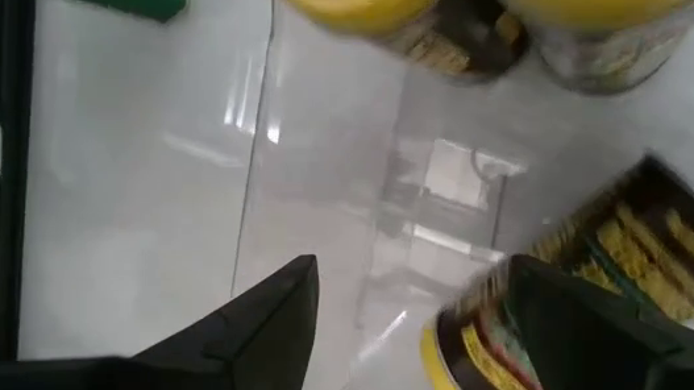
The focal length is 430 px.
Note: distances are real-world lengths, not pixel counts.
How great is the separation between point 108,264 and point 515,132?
338mm

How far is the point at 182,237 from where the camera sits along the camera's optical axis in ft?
1.02

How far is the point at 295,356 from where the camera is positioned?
0.279ft

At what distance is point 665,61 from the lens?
151 millimetres

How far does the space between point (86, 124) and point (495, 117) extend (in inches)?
13.05

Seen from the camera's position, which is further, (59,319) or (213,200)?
(59,319)

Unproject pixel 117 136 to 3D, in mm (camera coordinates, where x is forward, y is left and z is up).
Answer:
(342, 177, 45)

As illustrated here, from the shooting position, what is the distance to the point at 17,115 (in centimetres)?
38.0

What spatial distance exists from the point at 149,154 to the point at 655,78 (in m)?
0.31

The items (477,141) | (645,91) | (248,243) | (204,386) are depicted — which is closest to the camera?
(204,386)

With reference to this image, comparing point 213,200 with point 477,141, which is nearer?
point 477,141

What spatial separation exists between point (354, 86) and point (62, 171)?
0.30 m

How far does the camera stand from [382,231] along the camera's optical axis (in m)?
0.23

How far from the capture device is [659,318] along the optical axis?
67 mm

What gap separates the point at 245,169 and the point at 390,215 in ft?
0.34

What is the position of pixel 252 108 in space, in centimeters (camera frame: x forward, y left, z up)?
(26.5, 5.8, 5.3)

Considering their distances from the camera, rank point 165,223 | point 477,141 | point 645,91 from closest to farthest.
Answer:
point 645,91
point 477,141
point 165,223

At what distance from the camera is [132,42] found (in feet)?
1.05

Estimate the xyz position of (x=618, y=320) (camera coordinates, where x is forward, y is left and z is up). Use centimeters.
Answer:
(6.6, -4.4, -2.1)

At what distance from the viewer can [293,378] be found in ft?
0.28

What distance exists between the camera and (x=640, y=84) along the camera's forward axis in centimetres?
15.7

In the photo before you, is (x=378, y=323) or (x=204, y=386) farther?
(x=378, y=323)
